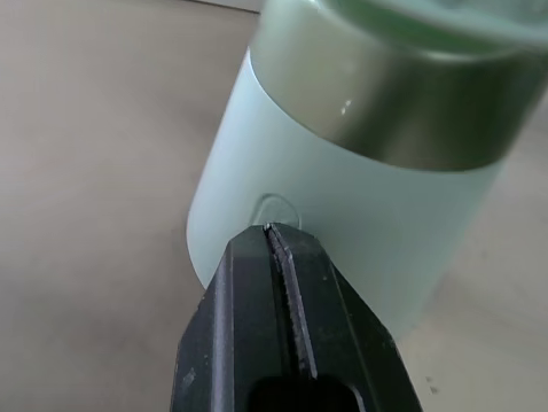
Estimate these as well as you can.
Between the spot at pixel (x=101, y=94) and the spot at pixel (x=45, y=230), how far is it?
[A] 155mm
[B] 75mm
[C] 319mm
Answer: B
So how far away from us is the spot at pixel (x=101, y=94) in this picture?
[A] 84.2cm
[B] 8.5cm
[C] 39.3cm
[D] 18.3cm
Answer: D
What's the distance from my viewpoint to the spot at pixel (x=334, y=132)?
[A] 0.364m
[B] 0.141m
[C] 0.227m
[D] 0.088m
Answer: D
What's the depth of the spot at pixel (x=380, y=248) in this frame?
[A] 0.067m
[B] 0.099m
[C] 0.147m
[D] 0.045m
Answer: B
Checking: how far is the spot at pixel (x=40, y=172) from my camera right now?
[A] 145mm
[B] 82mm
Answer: A
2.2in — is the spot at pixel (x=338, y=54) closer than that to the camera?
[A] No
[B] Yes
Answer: A
